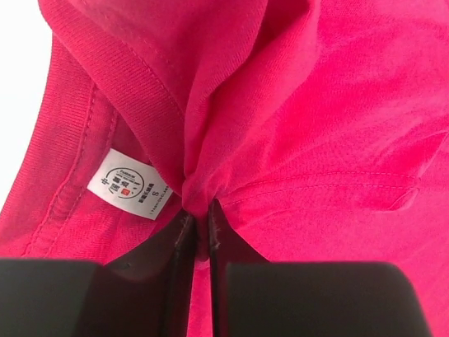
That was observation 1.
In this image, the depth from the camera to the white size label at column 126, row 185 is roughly 5 inches.
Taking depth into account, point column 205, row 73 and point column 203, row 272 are 4 inches apart.
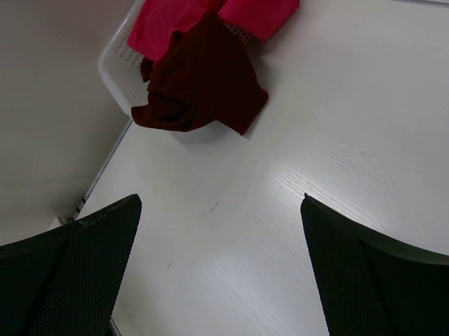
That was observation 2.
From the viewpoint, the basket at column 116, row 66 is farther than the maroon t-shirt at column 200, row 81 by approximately 8 inches.
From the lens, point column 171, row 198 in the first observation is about 6 inches away.
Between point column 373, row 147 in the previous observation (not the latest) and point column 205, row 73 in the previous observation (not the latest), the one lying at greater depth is point column 373, row 147 in the previous observation (not the latest).
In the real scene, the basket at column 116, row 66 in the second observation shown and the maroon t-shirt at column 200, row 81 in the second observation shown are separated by 11 inches, point to point.
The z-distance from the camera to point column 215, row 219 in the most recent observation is 18 inches.
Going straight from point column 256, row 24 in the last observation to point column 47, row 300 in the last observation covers 17 inches.
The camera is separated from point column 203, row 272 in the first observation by 7 inches.
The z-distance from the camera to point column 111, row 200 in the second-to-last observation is 5 inches.
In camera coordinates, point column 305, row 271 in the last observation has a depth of 14 inches.
